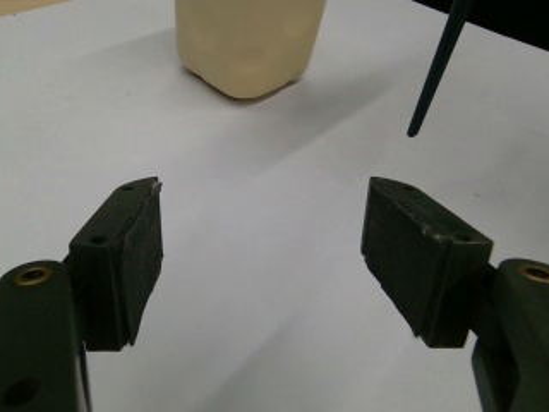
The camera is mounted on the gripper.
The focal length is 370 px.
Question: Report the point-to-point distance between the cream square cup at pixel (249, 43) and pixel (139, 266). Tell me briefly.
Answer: From the cream square cup at pixel (249, 43) to pixel (139, 266) it is 0.192 m.

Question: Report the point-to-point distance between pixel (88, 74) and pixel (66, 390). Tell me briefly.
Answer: From pixel (88, 74) to pixel (66, 390) it is 0.276 m.

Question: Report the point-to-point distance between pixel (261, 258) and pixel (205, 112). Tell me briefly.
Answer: From pixel (261, 258) to pixel (205, 112) it is 0.123 m.

